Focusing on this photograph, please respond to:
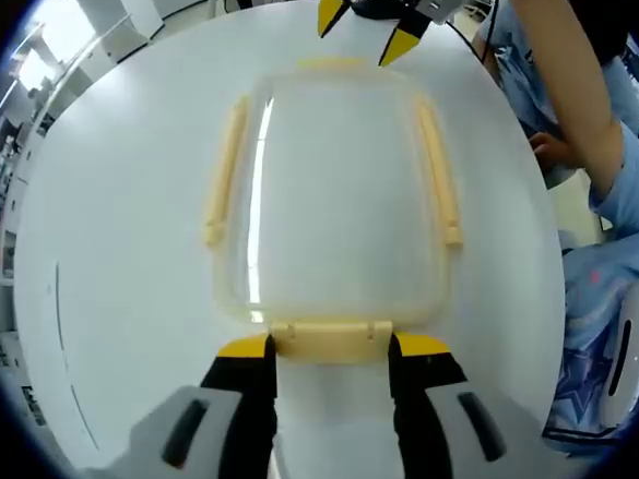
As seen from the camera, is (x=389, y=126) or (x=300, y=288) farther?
(x=389, y=126)

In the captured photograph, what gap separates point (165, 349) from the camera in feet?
0.406

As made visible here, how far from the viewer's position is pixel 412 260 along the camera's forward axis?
5.05 inches

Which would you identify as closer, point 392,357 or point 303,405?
point 392,357

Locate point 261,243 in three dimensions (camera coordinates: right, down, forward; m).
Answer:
(-0.035, 0.003, 0.136)

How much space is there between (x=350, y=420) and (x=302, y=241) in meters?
0.117

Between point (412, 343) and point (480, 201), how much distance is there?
0.368 ft

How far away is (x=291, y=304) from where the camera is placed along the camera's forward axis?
12.7cm

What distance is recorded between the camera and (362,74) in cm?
16.4

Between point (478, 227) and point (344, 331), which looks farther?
point (478, 227)

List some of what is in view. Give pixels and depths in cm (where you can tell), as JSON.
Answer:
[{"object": "storage box", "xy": [333, 198], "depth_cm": 13.9}, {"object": "white table", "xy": [116, 230]}]

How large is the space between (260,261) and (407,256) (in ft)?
0.286

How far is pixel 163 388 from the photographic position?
11.7 centimetres

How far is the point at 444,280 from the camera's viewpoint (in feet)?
0.407

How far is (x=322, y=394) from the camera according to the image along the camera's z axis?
0.114 meters

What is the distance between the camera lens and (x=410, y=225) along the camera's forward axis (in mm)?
133

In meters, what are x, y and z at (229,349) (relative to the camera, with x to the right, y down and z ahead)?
(-0.038, 0.046, 0.084)

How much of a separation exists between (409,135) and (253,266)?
0.139 metres
